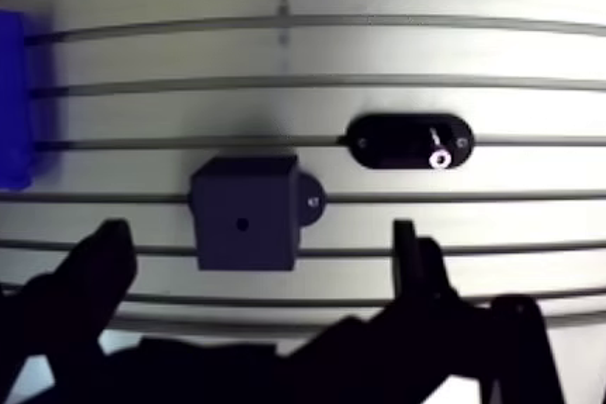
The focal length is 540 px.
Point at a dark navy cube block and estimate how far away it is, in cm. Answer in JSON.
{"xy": [245, 187], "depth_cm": 38.7}
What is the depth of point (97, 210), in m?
0.460
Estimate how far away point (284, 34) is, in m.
0.429
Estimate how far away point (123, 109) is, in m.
0.442
